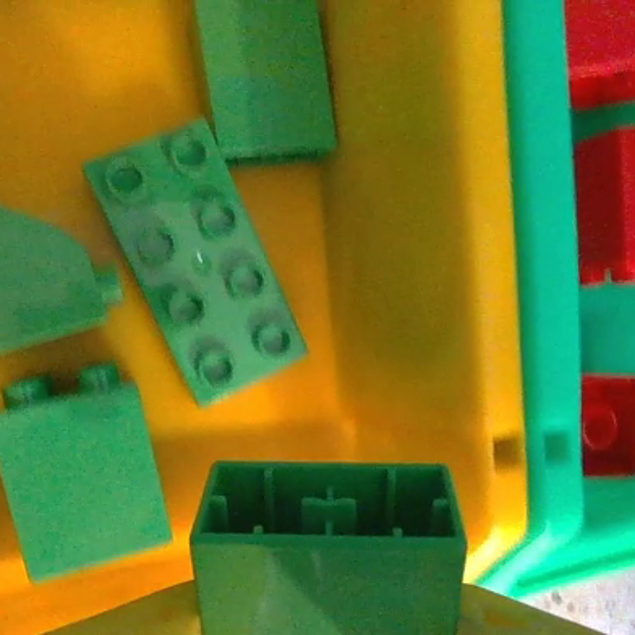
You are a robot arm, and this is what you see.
**Please work out how wide the green brick @ x=76, y=452 is.**
3.1 cm

**Camera-to-green lego @ x=328, y=566 range?**
7.3 cm

